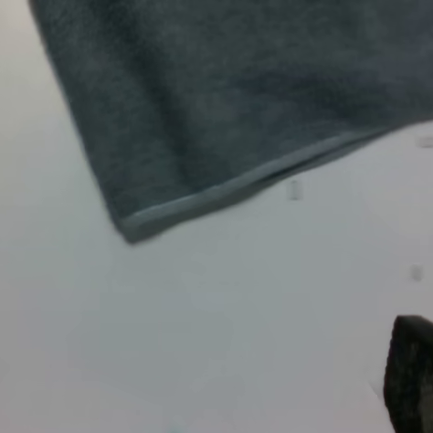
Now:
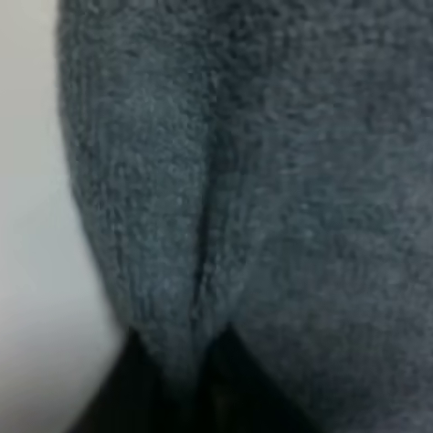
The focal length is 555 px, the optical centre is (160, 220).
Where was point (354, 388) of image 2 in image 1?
[177, 145]
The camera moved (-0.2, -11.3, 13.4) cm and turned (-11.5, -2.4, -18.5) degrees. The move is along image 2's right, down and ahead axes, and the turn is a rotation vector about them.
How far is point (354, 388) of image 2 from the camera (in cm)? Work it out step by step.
In image 1: (177, 145)
Lens distortion: small
With the camera's turn undone = (177, 145) rotated by (11.5, 2.4, 18.5) degrees = (244, 42)
Disparity in y = 42 - 388 = -346 px
Pixels from centre = 42 - 220 = -178 px
Depth = (focal length * move down - pixels from centre * move ahead) / disparity = (555 * (-11.3) - (-178) * 13.4) / (-346) = (-6271.5 - (-2385.2)) / (-346) = -3886.3 / (-346) = 11.2 cm
